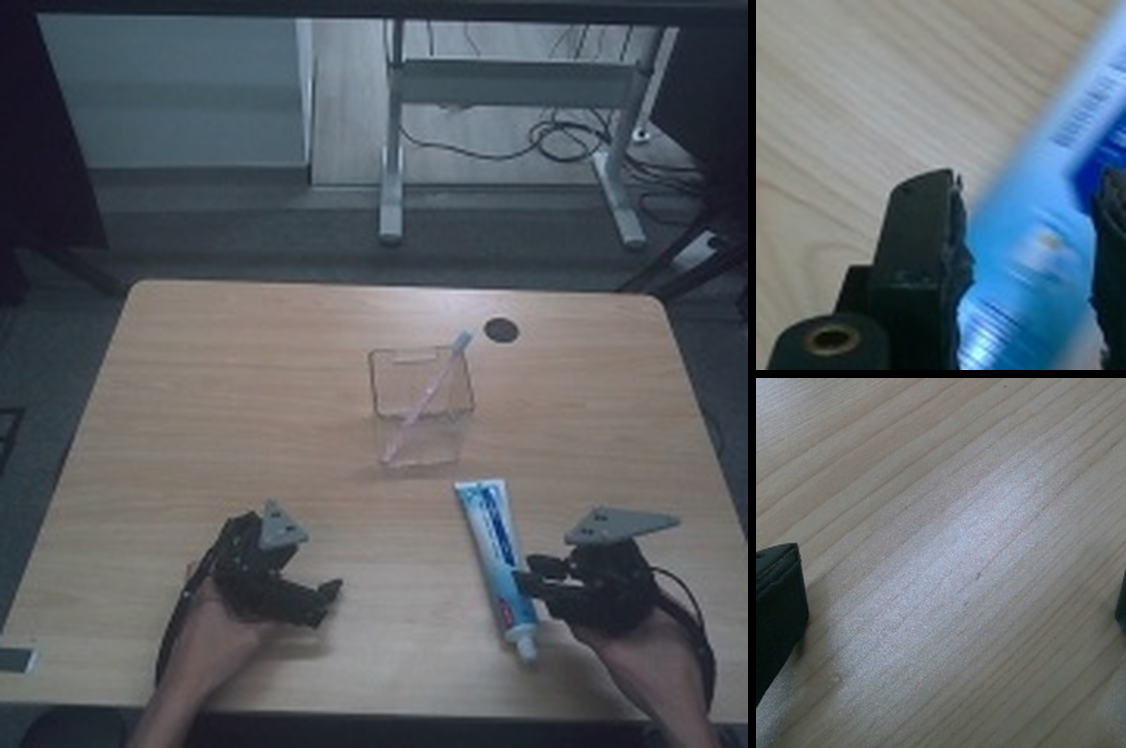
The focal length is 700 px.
Q: Okay, how far behind pixel x=783, y=320 does pixel x=773, y=135 sit in millimetres?
A: 26 millimetres
Q: Find the distance between pixel x=789, y=279 and the camera. Measure in millimetres.
A: 177 millimetres
Q: What distance is pixel x=971, y=163 from the camera at in millimetres?
A: 183 millimetres
